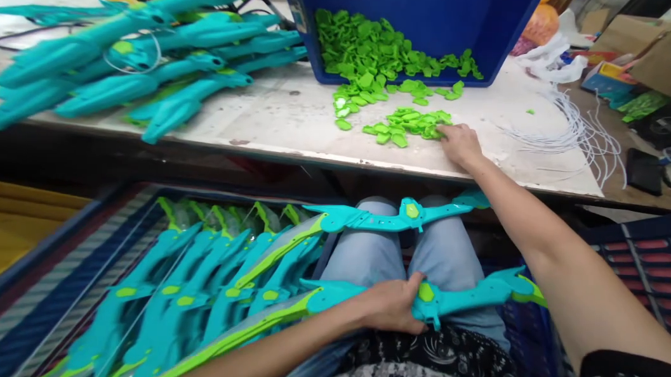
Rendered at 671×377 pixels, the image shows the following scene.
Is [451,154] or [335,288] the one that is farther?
[335,288]

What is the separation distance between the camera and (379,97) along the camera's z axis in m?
0.468

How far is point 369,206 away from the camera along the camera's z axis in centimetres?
47.2

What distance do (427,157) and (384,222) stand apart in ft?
0.642

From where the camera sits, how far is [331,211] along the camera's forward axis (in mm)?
455

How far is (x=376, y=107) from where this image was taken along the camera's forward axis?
1.486ft

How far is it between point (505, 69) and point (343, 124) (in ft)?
2.002

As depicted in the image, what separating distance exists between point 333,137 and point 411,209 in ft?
0.812

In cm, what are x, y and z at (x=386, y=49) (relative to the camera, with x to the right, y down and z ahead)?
(11.5, -46.0, 47.3)

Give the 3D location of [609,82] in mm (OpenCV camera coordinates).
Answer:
(790, -427, 328)

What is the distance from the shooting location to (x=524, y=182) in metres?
0.295

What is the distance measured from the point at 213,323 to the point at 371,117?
2.519ft

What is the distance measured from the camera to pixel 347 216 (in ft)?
1.411

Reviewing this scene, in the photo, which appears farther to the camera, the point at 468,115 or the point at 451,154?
the point at 468,115

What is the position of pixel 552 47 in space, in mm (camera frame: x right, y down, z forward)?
(648, -595, 402)

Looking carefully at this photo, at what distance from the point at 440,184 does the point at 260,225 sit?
855 mm

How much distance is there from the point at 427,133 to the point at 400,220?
245 millimetres

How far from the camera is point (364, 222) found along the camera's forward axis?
41.5 cm

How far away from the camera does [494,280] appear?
30.5 cm

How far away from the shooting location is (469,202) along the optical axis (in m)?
0.382
